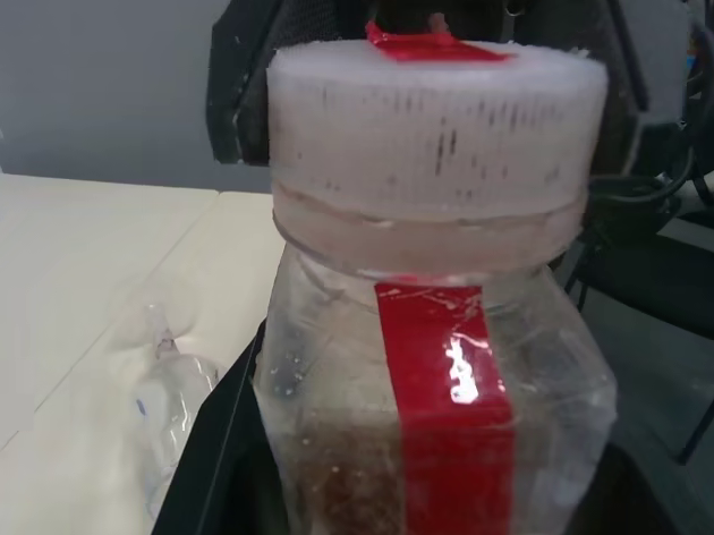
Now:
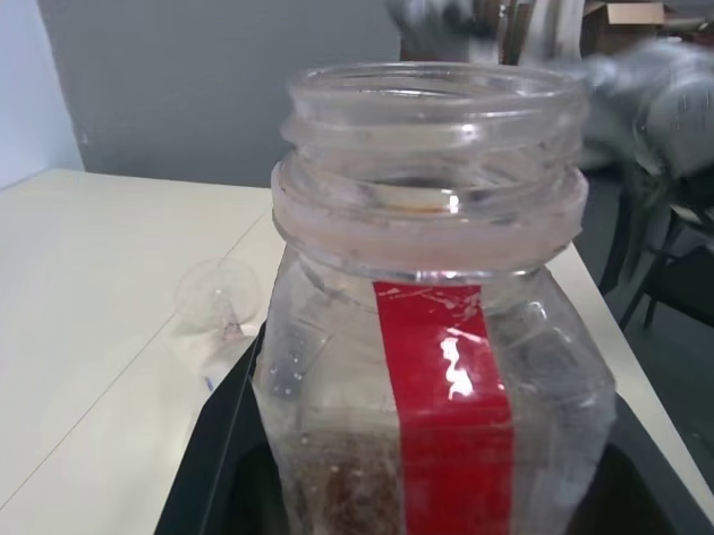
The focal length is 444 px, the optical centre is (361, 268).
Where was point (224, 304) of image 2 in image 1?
[158, 319]
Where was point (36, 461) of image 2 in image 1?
out of view
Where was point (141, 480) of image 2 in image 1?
[70, 514]
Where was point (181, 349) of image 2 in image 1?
[113, 368]
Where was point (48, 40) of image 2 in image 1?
out of view
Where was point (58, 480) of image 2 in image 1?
out of view
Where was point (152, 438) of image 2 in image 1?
[82, 467]
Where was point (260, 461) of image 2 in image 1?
on the gripper
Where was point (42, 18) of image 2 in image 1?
out of view
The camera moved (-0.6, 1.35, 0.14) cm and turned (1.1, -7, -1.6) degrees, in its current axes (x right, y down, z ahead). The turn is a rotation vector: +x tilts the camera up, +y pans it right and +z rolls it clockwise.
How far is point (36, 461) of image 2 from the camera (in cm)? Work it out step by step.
In image 1: out of view, so can't triangulate
Estimated depth ≈ 26.2 cm
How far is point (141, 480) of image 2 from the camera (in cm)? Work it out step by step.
In image 1: (70, 514)
Lens distortion: too large to triangulate
Estimated depth ≈ 25.5 cm
